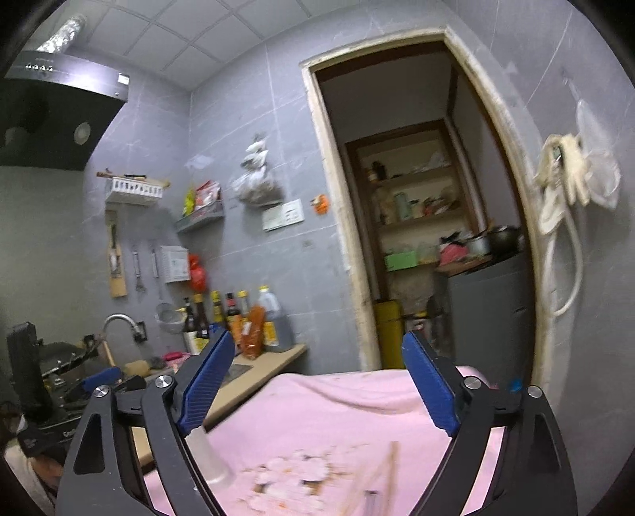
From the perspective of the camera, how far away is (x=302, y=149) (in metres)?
0.891

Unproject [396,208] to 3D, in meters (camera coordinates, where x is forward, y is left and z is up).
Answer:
(2.000, -0.707, 0.486)

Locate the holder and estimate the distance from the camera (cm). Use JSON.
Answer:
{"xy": [208, 457], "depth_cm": 23.9}

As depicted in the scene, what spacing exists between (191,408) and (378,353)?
91.8cm

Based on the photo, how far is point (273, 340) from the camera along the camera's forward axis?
861 millimetres

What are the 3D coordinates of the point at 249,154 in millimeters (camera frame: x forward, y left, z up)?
(886, 262, 444)

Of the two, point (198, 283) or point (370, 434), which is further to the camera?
point (198, 283)

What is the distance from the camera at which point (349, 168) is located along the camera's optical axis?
6.783 ft

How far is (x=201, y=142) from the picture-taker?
1.116 metres

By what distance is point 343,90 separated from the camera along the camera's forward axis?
1.555 metres

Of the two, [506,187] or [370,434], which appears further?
[506,187]

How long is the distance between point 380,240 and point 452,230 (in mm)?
653

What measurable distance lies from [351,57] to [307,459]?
4.511ft

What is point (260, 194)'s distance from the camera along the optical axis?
0.875 m

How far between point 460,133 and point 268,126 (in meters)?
1.550

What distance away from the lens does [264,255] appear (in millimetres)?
974

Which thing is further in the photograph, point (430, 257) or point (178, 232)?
point (430, 257)

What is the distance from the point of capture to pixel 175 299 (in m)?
0.981
